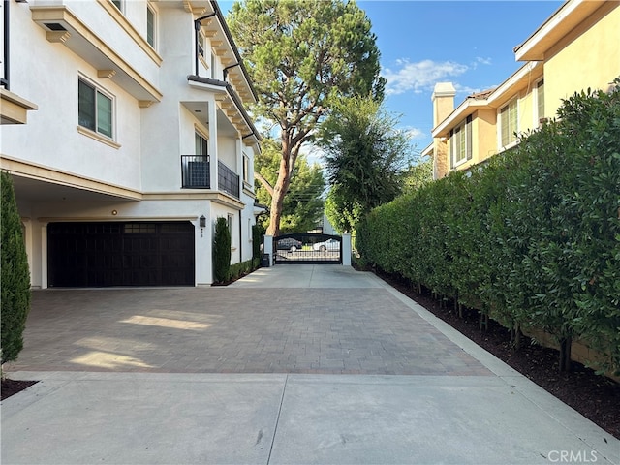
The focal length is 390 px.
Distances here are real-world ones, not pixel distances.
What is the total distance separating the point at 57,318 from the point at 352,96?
837 inches

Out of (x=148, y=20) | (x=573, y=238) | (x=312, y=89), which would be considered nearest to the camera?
(x=573, y=238)

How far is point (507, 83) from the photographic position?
1232 centimetres

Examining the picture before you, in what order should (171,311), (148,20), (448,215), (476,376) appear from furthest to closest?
(148,20), (171,311), (448,215), (476,376)

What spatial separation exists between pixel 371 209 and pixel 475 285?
12260mm

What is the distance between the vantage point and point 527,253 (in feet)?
14.9

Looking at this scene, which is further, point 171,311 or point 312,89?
point 312,89

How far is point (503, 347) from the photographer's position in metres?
5.75

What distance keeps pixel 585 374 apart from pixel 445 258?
3.54 m

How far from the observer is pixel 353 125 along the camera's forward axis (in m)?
18.6

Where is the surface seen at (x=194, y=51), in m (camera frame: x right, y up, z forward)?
(-3.98, 6.22, 13.35)

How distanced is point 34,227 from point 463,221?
13.7 m

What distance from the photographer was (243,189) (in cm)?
2030

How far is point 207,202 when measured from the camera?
1309 cm

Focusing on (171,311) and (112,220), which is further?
(112,220)

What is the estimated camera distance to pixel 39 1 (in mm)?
7465

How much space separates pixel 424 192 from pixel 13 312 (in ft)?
26.0

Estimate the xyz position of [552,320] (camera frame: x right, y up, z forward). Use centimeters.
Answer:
(259, -93, 414)

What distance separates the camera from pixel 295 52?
2422 centimetres

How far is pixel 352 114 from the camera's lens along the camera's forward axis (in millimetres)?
18609

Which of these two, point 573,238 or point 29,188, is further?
point 29,188

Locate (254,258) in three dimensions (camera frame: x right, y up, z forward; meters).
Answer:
(-3.15, -1.45, 21.95)

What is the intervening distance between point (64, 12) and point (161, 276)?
8.17 metres
